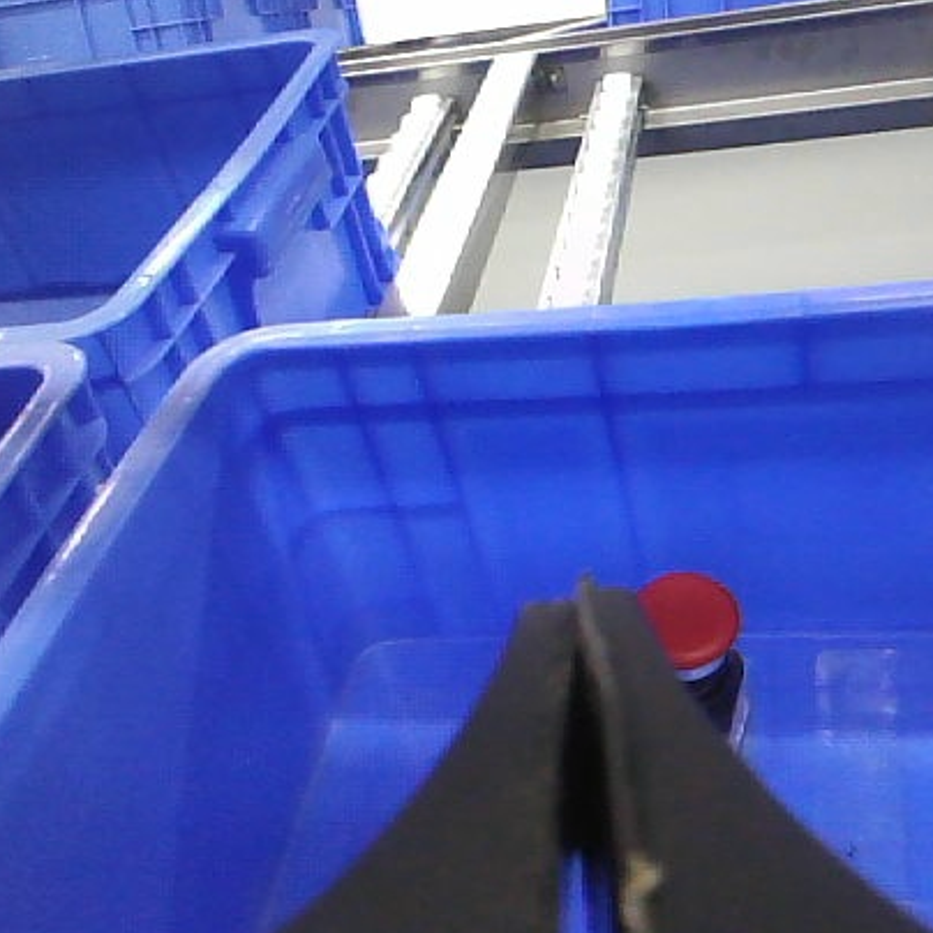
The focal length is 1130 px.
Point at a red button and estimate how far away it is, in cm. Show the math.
Pixel: (689, 606)
Edges: (672, 574), (718, 657)
Span in the image = sqrt((718 - 672)^2 + (657 - 574)^2) = 95 px
True span ≈ 3.3 cm
Depth = focal length * true span / span in the image = 1130 * 3.3 / 95 = 39.3 cm
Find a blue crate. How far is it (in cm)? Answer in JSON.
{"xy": [172, 3], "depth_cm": 145.4}
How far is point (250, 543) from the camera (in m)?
0.415
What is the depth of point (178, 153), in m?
0.744
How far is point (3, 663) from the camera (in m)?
0.300
